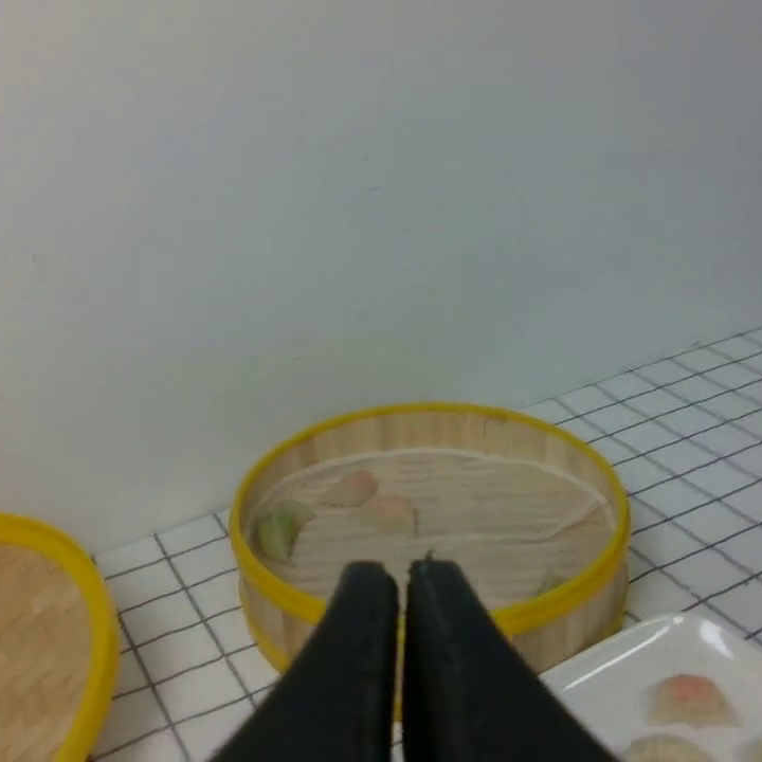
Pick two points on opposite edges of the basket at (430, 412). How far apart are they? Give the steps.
Physical size ~ 24.4 cm
Edge pixels: (230, 538), (629, 533)
Size in the image = sqrt((629 - 230)**2 + (538 - 533)**2) = 399 px
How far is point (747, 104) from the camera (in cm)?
85.7
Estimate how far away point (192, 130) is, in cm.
60.5
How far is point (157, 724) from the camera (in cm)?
55.4
